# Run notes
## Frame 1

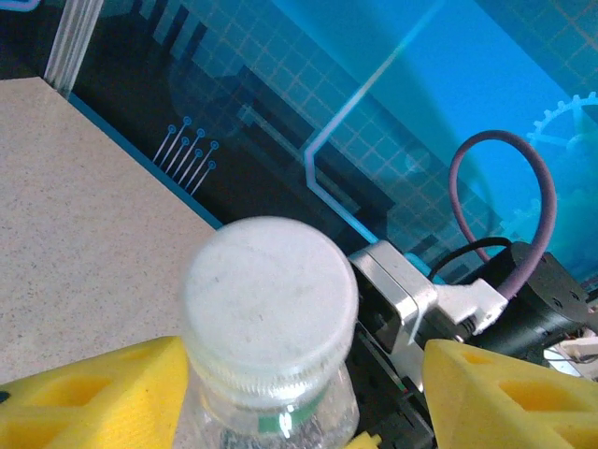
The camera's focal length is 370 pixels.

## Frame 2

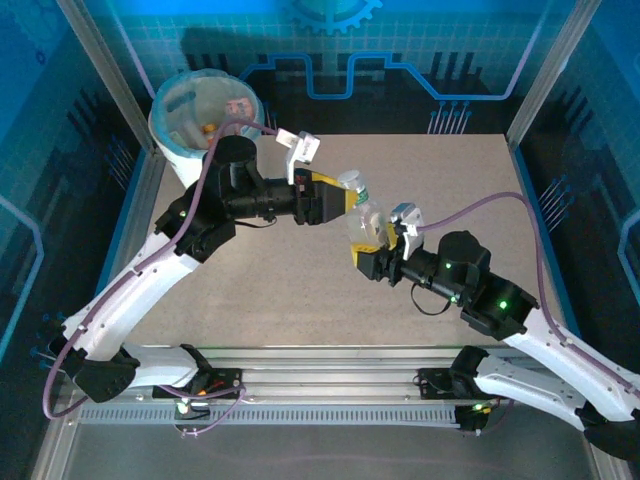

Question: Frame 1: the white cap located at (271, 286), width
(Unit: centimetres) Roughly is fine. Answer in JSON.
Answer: {"value_cm": 4}

